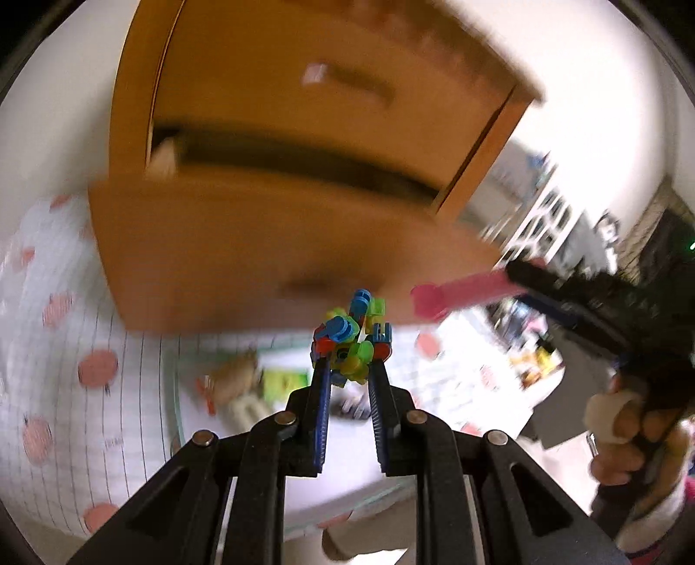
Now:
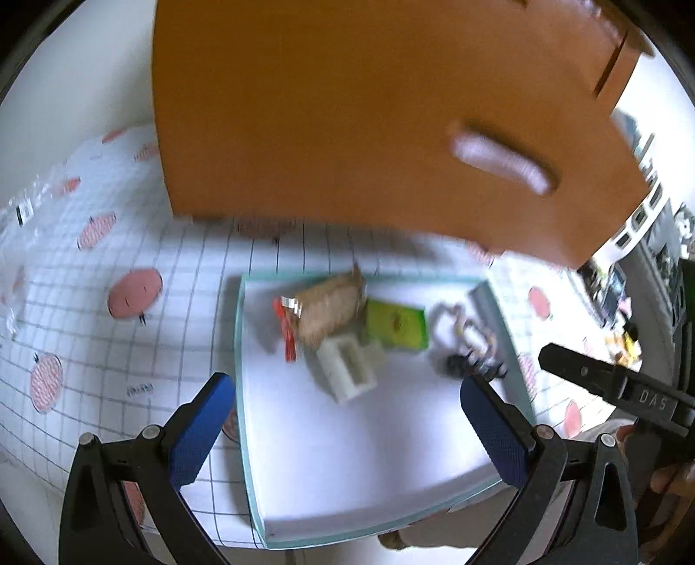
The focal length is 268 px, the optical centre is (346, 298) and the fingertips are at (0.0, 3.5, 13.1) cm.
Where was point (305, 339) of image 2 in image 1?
[219, 401]
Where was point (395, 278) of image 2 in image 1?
[287, 346]
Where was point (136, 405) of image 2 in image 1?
[113, 454]
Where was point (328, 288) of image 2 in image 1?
[231, 366]
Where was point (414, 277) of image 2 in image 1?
[303, 343]
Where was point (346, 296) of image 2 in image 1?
[245, 370]
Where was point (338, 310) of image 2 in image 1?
[240, 380]
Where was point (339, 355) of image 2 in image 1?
[244, 411]
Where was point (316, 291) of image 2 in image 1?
[223, 369]
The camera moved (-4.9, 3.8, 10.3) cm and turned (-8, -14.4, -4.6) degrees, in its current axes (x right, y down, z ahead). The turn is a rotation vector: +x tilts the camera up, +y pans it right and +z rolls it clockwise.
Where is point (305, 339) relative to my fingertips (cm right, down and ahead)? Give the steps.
Match in image 1: (219, 401)
Lens distortion: too large to triangulate
Depth ≈ 20.1 cm
Right of the camera = (x − centre x) × depth ÷ focal length = (305 − 346) × 20.1 ÷ 268 = -3.1 cm
Down from the camera = (y − centre y) × depth ÷ focal length = (339 − 298) × 20.1 ÷ 268 = 3.1 cm
From the fingertips = (right, down, depth) − fingertips = (-3.1, 3.1, 20.1) − (0.0, 3.5, 13.1) = (-3.1, -0.4, 7.0) cm
Between the fingers? no
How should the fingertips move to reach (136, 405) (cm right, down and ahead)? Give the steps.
Match in image 1: (113, 454)
Lens distortion: too large to triangulate
Depth ≈ 17.0 cm
Right of the camera ≈ -18.9 cm
Down from the camera ≈ 9.7 cm
From the fingertips = (right, down, depth) − fingertips = (-18.9, 9.7, 17.0) − (0.0, 3.5, 13.1) = (-18.9, 6.2, 3.9) cm
Between the fingers? no
